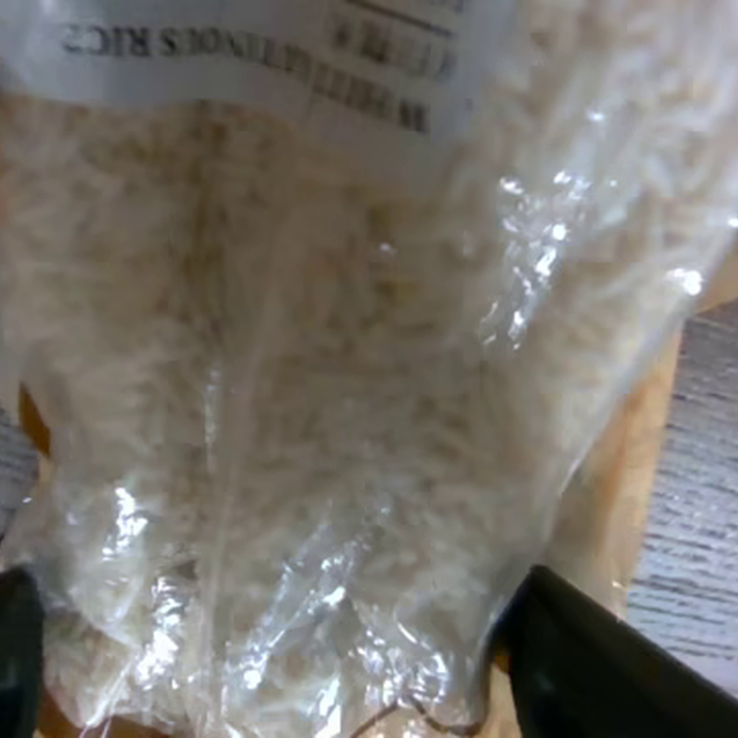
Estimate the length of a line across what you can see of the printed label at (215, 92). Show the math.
True span ~ 5.1 cm
Edge pixels: (11, 92), (476, 92)
Span in pixels = 476 - 11 = 465 px
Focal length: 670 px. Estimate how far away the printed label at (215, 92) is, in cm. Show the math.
Distance from the camera = focal length * true span / span in pixels = 670 * 5.1 / 465 = 7.3 cm
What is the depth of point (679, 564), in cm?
11.2
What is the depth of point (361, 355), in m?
0.077
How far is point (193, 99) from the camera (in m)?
0.074
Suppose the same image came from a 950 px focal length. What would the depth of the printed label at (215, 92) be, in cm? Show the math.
Distance from the camera = focal length * true span / span in pixels = 950 * 5.1 / 465 = 10.4 cm
